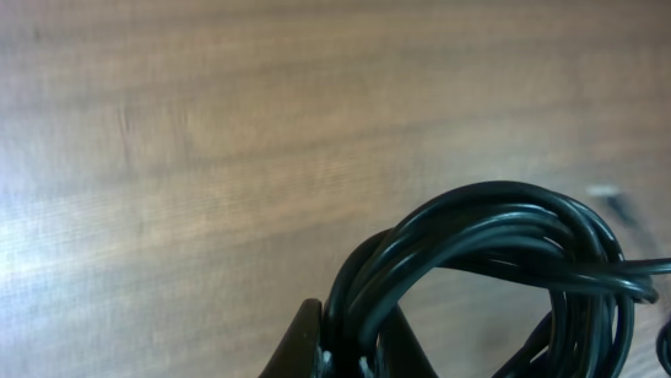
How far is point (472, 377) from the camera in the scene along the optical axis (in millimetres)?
295

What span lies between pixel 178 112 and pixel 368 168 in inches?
5.40

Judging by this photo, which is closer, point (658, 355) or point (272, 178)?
point (272, 178)

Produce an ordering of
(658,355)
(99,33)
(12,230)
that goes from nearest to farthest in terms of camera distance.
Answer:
(12,230)
(99,33)
(658,355)

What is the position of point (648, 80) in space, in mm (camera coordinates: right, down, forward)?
(308, -107, 374)

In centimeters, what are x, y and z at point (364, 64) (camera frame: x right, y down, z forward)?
(2.3, -9.6, 30.5)

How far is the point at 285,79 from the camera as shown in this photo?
0.29 metres

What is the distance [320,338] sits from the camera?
8.0 centimetres

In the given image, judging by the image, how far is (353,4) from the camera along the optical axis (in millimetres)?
309

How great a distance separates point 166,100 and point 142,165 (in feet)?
0.15

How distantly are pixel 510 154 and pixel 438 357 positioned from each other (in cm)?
17.2

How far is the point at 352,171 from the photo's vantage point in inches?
11.51

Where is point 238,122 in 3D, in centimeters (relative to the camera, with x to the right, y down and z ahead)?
(-6.7, -4.6, 27.8)

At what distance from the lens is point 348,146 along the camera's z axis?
294 millimetres

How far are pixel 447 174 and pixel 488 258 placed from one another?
0.21 meters

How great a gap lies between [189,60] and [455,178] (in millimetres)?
214

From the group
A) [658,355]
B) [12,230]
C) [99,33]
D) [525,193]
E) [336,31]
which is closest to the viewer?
[525,193]

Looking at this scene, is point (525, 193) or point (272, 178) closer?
point (525, 193)

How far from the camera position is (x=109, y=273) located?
0.25 metres

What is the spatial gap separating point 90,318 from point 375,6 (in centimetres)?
29.4

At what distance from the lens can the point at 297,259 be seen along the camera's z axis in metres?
0.28

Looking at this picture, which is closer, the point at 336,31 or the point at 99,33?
the point at 99,33

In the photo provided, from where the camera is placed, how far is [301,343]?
0.234 ft
